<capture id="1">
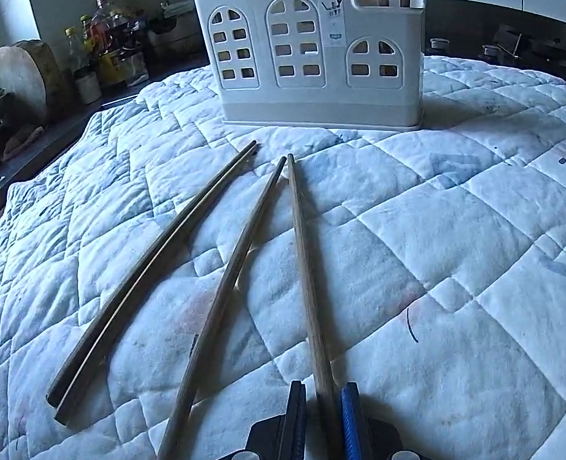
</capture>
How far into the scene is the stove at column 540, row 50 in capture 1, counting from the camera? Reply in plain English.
Approximately 579 mm.
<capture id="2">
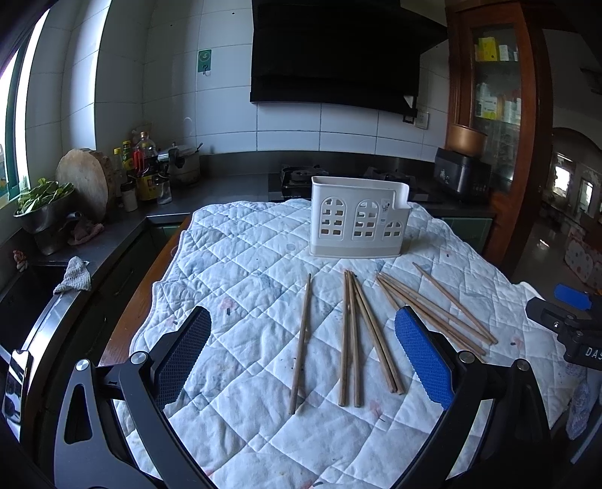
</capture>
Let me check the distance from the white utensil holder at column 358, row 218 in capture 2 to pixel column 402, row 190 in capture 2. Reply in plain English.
They're about 125 mm apart.
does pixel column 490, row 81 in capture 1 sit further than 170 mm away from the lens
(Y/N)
Y
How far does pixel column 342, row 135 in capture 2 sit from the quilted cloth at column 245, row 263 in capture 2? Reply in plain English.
Approximately 998 mm.
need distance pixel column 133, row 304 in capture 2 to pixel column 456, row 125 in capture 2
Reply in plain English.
Best guess: 1351 mm.
